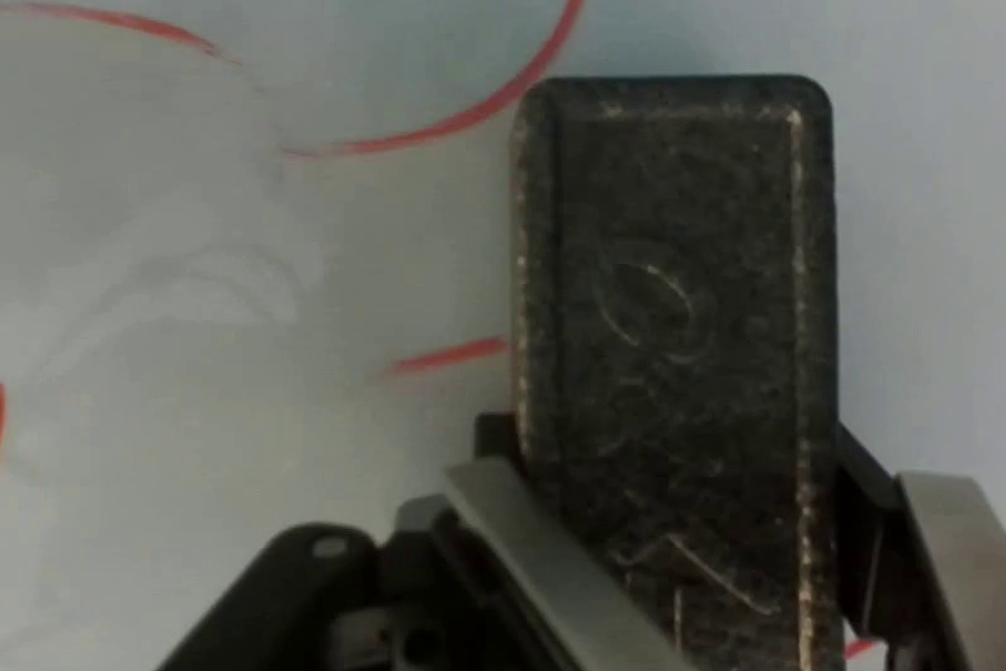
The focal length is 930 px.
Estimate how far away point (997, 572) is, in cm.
10.6
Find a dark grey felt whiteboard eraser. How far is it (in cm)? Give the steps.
Position in the image: (674, 174)
Opposite edges: (514, 379), (837, 375)
Apparent size = √((837 − 514)² + (379 − 375)²) = 323 px
Actual size ≈ 4.9 cm
Distance from the camera = focal length × actual size ÷ apparent size = 930 × 4.9 ÷ 323 = 14.1 cm
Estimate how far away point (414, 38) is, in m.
0.174
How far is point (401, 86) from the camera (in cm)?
17.3
